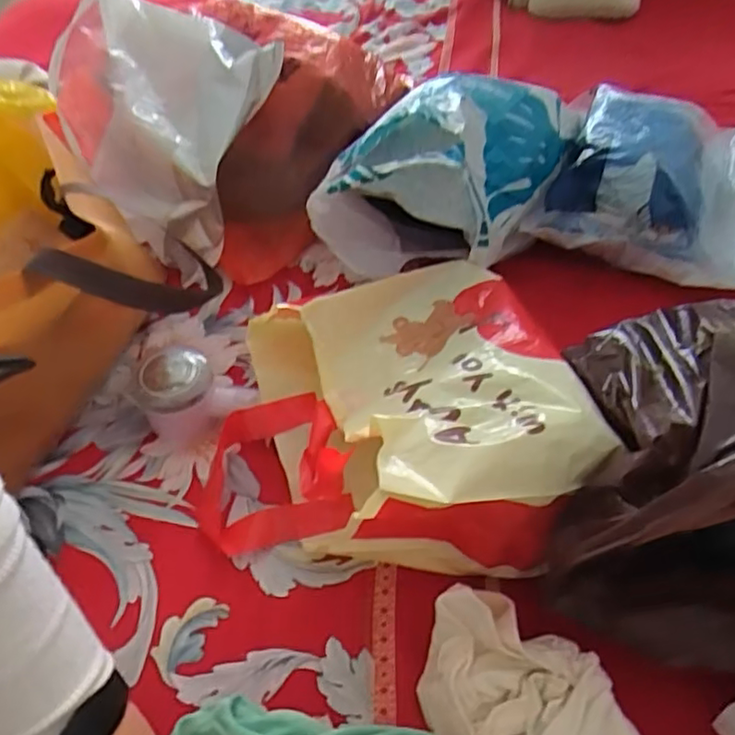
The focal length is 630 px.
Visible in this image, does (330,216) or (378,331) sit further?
(330,216)

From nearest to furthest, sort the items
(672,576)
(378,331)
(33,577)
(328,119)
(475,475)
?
(33,577)
(475,475)
(672,576)
(378,331)
(328,119)

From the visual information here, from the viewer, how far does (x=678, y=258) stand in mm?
707

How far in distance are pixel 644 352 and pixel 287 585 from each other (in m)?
0.371

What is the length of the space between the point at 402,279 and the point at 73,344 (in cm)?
32.4

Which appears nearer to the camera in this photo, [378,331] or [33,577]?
[33,577]

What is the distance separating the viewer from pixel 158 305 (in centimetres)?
48.2

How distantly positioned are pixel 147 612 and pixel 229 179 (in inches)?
20.40

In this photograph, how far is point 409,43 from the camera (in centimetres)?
119.3

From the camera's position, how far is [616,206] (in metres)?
0.695

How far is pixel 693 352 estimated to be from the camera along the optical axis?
51.9 cm

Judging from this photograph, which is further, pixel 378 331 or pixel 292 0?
pixel 292 0

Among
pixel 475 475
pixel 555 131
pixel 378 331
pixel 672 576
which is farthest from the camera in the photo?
pixel 555 131

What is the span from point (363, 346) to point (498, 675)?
1.020ft

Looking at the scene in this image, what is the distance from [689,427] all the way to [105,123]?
720mm

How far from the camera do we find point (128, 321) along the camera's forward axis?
64.2 centimetres

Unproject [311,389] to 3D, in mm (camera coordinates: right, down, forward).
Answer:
(-56, 22, 632)

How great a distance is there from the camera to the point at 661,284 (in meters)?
0.697

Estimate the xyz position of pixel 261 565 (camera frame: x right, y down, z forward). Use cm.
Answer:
(-9.2, 17.2, 54.4)

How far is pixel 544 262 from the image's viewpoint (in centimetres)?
76.1

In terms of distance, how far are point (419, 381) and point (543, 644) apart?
22.8 centimetres

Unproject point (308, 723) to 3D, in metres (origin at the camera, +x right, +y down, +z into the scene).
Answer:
(-0.037, 0.226, 0.397)

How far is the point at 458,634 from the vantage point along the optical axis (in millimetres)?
456
